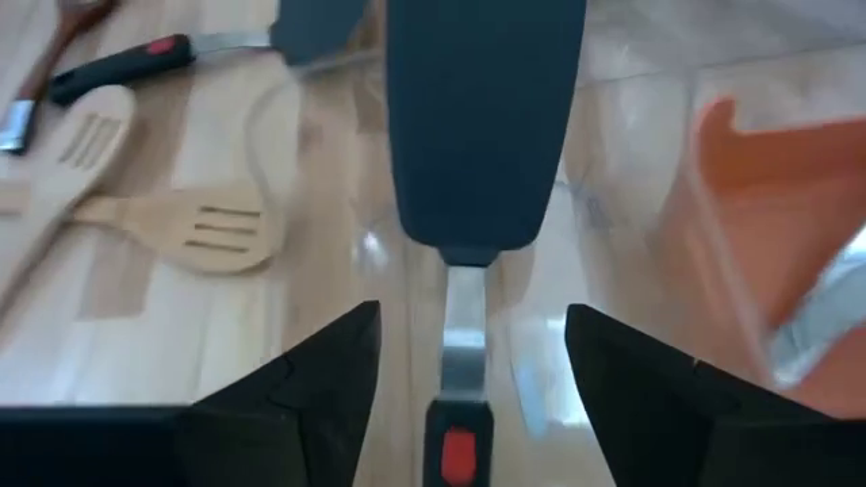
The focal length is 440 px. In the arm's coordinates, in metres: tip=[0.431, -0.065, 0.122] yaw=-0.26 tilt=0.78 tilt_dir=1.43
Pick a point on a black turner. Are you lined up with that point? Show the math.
Black turner: at (482, 56)
Spot straight below the gripper: (481, 365)
Offset right in the image ≈ 0.006 m
Offset up in the image ≈ 0.108 m
Image right, in the arm's axes = (cos(yaw), sin(yaw)) = (cos(-0.26), sin(-0.26)) = (0.966, -0.257)
Image up, in the arm's axes = (-sin(yaw), cos(yaw)) = (0.257, 0.966)
Move = offset right × image right + offset up × image up = 0.006 × (0.966, -0.257) + 0.108 × (0.257, 0.966) = (0.034, 0.103) m
Goal = tip + move = (0.431, -0.065) + (0.034, 0.103) = (0.465, 0.038) m
Distance to move = √(0.034² + 0.103²) = 0.108 m
Lined up (within 0.02 m)? 0.108 ≥ 0.02, so no
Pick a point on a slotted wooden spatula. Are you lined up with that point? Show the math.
Slotted wooden spatula: at (91, 134)
Spot straight below the gripper: (481, 365)
Offset right in the image ≈ -0.264 m
Offset up in the image ≈ 0.168 m
Image right, in the arm's axes = (cos(yaw), sin(yaw)) = (cos(-0.26), sin(-0.26)) = (0.966, -0.257)
Image up, in the arm's axes = (-sin(yaw), cos(yaw)) = (0.257, 0.966)
Move = offset right × image right + offset up × image up = -0.264 × (0.966, -0.257) + 0.168 × (0.257, 0.966) = (-0.212, 0.230) m
Goal = tip + move = (0.431, -0.065) + (-0.212, 0.230) = (0.219, 0.165) m
Distance to move = √((-0.212)² + 0.230²) = 0.313 m
Lined up (within 0.02 m)? 0.313 ≥ 0.02, so no
